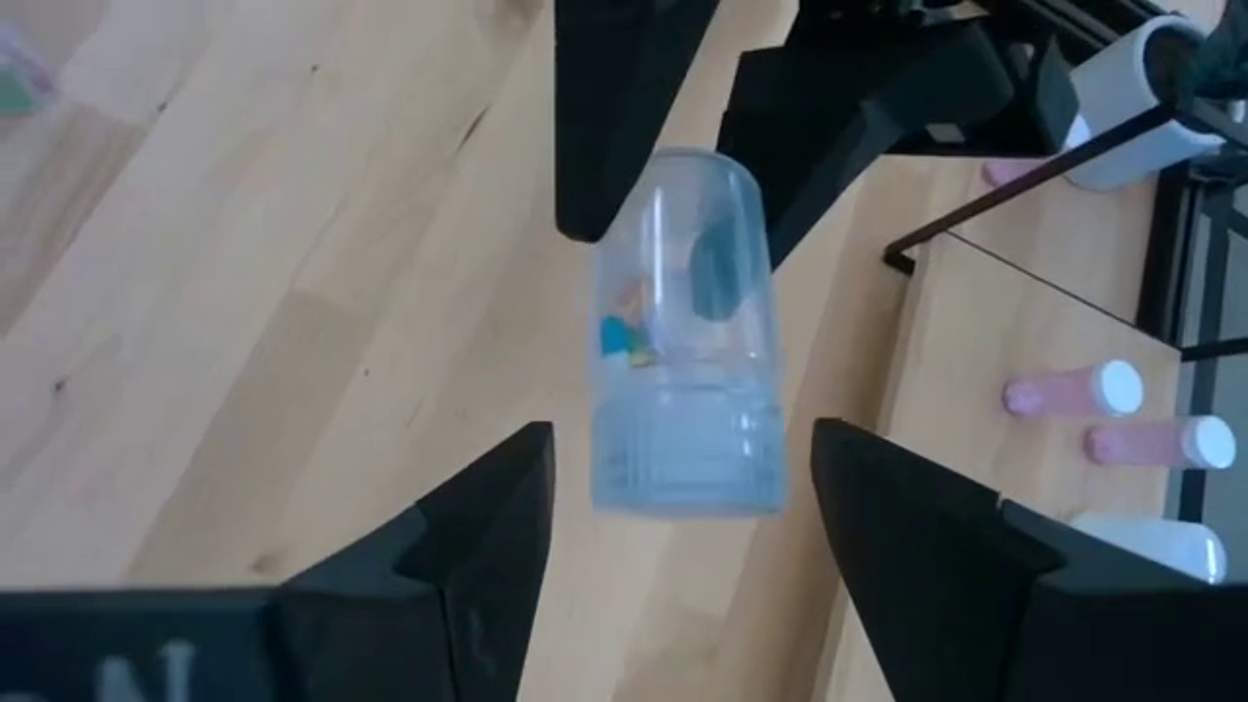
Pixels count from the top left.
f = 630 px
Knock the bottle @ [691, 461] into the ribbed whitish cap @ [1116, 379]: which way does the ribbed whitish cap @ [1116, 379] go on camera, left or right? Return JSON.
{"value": "right"}

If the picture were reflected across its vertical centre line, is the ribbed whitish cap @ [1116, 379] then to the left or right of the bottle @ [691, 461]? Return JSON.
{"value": "left"}

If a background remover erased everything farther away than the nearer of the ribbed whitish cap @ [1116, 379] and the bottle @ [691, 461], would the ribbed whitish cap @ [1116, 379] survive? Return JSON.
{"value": "no"}

